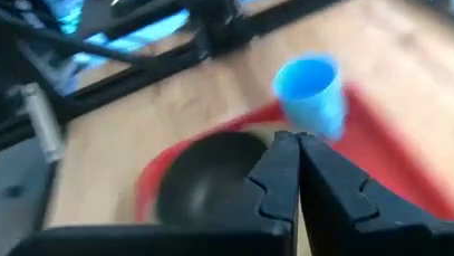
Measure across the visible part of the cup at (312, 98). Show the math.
True span ≈ 8.1 cm
Edge pixels: (281, 105), (342, 93)
Span in the image = sqrt((342 - 281)^2 + (105 - 93)^2) = 62 px
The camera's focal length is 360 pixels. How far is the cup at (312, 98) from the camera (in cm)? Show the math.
Distance from the camera = focal length * true span / span in the image = 360 * 8.1 / 62 = 47.0 cm
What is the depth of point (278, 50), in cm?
71.3
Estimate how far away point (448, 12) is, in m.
0.63
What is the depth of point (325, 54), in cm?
66.2
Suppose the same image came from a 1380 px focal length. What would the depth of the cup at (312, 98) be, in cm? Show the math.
Distance from the camera = focal length * true span / span in the image = 1380 * 8.1 / 62 = 180.3 cm
